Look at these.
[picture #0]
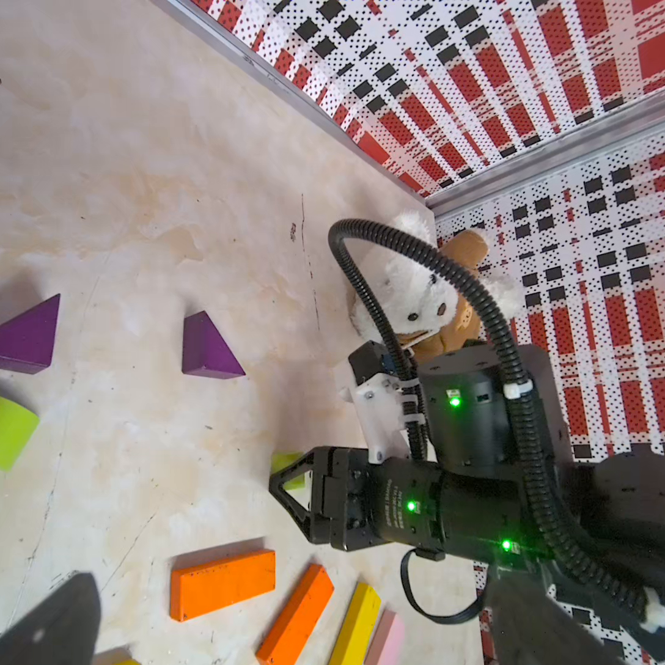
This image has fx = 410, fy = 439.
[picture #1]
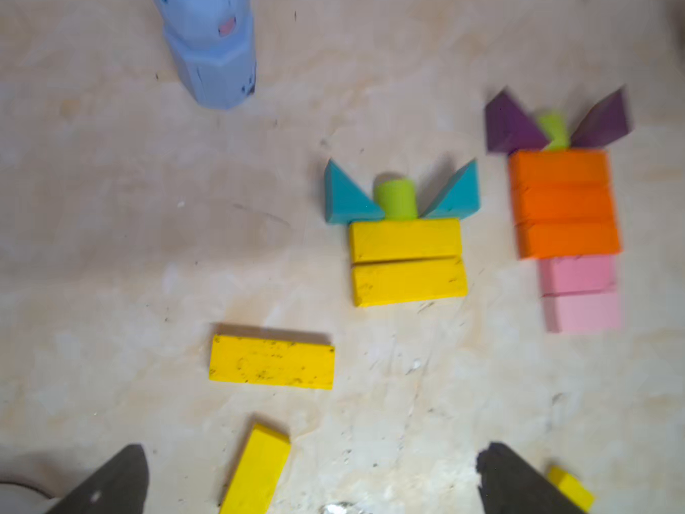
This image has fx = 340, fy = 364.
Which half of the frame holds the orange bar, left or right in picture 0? Left
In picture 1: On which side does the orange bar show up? Right
